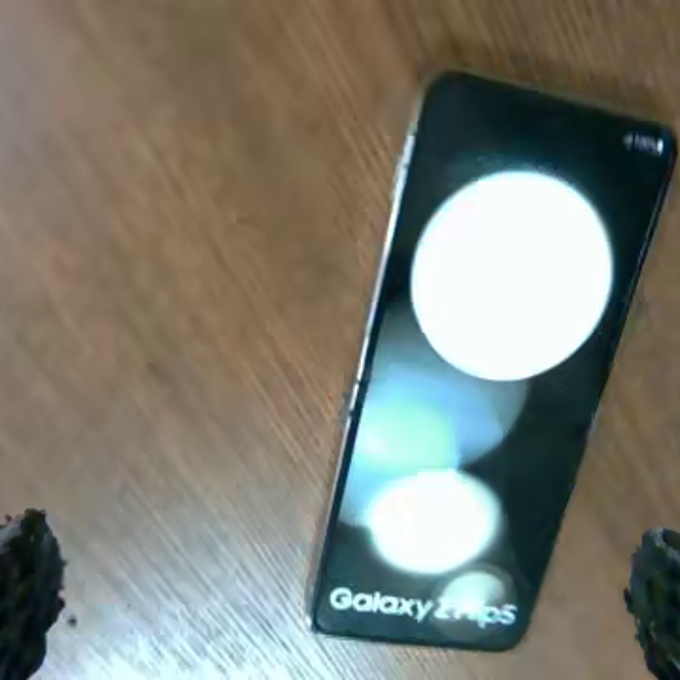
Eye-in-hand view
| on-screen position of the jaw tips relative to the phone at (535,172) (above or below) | Below. |
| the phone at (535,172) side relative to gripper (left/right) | Right. |
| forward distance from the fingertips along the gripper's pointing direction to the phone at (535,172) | 106 mm. |
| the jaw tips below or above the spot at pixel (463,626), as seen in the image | Above. |
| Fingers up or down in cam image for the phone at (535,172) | Up. |
